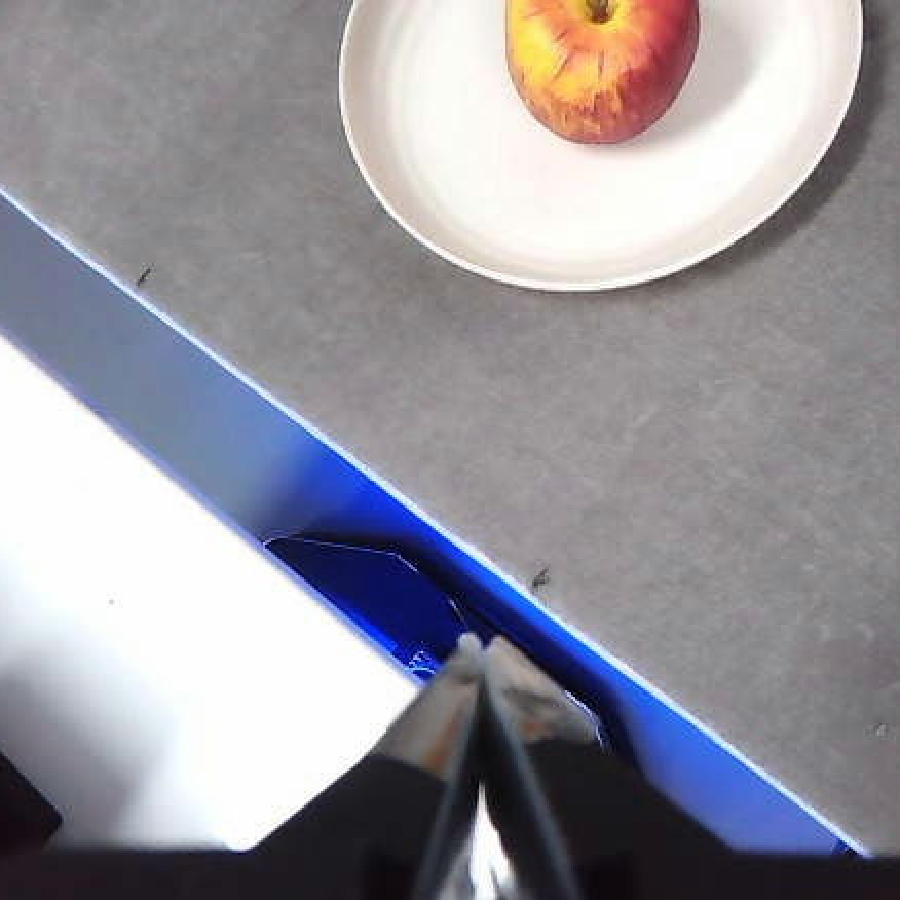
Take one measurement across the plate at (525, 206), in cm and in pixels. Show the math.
Actual size ≈ 18.3 cm
Opposite edges: (350, 145), (829, 145)
Size in the image = 829 - 350 = 479 px
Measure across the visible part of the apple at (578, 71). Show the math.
Actual size ≈ 6.3 cm
Opposite edges: (510, 71), (689, 71)
Size in the image = 689 - 510 = 179 px
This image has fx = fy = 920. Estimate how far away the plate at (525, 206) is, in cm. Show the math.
Depth = focal length · actual size / size in the image = 920 · 18.3 / 479 = 35.1 cm
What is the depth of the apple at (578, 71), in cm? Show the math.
Depth = focal length · actual size / size in the image = 920 · 6.3 / 179 = 32.4 cm
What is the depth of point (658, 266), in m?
0.35
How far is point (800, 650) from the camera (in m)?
0.33
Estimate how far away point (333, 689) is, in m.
0.35
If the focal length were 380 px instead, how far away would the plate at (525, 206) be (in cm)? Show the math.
Depth = focal length · actual size / size in the image = 380 · 18.3 / 479 = 14.5 cm
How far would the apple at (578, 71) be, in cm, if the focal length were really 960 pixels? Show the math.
Depth = focal length · actual size / size in the image = 960 · 6.3 / 179 = 33.8 cm
